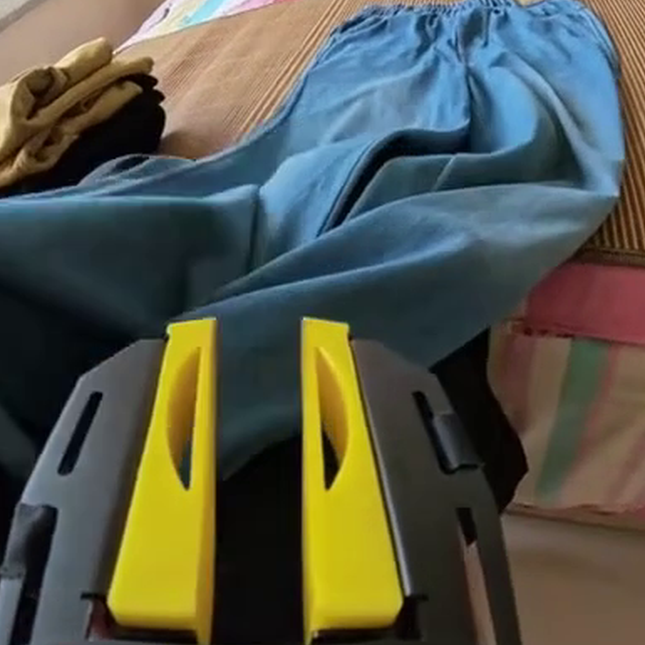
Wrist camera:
Query: the point at (454, 46) vs the point at (200, 10), which is further away
[A] the point at (200, 10) [B] the point at (454, 46)
Result: [A]
Query: Say how far the point at (454, 46) is from the point at (200, 10).
[A] 1030 millimeters [B] 3208 millimeters [C] 1818 millimeters
Result: [A]
Query: Let me know the depth of the point at (573, 490).
[A] 1059 millimeters [B] 503 millimeters
Result: [B]
Query: How far does the point at (528, 454) lie from the point of view of this shot?
[A] 851 millimeters [B] 479 millimeters
Result: [B]
